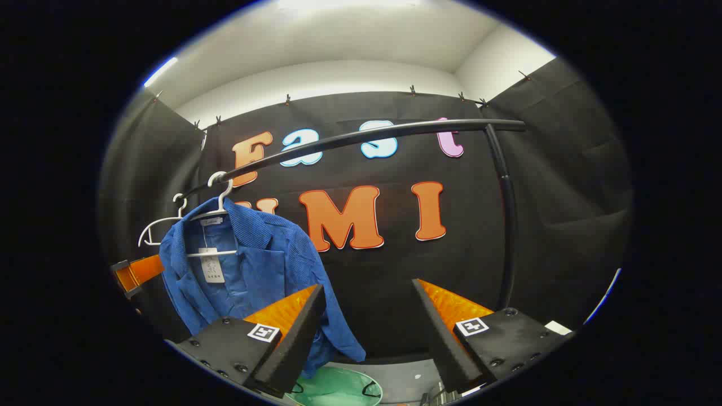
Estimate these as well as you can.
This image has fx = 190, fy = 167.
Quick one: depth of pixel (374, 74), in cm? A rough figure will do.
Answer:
Pixel (374, 74) sits 102 cm from the camera.
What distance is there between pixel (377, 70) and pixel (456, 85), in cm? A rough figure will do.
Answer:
The vector from pixel (377, 70) to pixel (456, 85) has a length of 70 cm.
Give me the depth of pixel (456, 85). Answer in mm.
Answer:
Pixel (456, 85) appears at a camera distance of 1057 mm.
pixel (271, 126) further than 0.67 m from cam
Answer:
Yep.
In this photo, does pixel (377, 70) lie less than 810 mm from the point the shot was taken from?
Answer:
Nope.
